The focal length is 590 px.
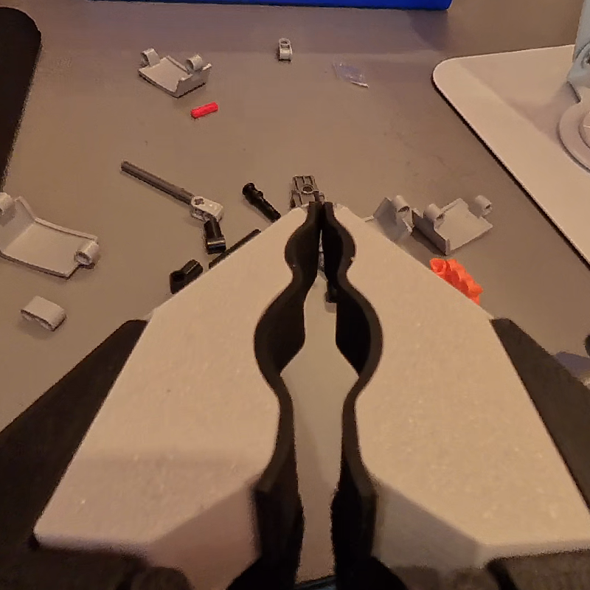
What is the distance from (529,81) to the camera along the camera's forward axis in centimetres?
38.1

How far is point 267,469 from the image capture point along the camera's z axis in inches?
2.87

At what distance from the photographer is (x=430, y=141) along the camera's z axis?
33.8 cm

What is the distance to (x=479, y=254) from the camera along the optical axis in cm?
28.5

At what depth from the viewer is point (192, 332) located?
9.3cm

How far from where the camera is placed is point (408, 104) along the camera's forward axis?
1.176 feet

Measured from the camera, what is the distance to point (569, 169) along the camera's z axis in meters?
0.327

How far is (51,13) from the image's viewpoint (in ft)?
1.272

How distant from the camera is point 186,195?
0.940 feet
